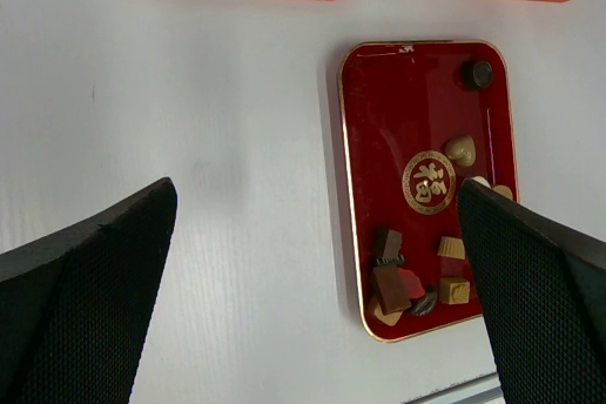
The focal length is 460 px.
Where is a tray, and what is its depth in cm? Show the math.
Position in the image: (408, 103)
Edge pixels: (418, 41), (445, 325)
Size in pixels = √((445 - 418)² + (325 - 41)²) = 285 px
Real size ≈ 24.0 cm
Distance = focal length × real size / size in pixels = 460 × 24.0 / 285 = 38.7 cm
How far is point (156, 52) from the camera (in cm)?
32.2
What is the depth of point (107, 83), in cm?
31.0
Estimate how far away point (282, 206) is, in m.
0.353
